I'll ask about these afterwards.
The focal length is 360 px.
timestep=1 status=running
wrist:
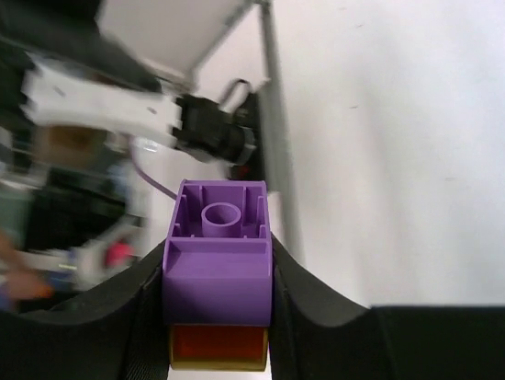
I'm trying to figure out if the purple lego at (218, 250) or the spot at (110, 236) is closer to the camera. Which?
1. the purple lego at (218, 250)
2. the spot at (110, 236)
1
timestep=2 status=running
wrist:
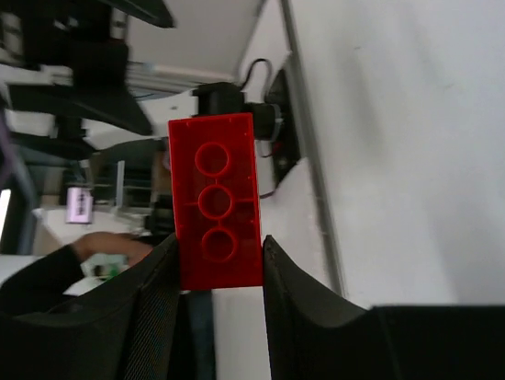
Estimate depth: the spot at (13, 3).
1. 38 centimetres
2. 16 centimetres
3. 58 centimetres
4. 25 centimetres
4
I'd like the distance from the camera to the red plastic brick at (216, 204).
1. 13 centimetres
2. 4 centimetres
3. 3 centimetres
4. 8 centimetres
1
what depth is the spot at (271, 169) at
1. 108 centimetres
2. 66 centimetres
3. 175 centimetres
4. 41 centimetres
2
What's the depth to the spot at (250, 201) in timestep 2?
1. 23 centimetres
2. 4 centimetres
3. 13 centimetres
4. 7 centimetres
3
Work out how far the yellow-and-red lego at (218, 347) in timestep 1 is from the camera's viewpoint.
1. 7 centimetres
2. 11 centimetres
2
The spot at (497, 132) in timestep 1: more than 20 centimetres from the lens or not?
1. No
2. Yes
2
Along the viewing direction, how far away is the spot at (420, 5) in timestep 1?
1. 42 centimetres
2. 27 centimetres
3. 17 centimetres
1
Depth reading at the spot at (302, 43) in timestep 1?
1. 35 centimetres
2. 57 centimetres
2
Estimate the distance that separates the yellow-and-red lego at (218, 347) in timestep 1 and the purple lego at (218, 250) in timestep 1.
3 centimetres.
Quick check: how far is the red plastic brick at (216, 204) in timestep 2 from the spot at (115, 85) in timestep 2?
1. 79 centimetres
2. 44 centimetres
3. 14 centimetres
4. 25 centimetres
4
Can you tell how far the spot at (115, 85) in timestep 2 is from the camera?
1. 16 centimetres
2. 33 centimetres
2
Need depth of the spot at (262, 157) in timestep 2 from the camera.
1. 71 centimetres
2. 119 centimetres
1
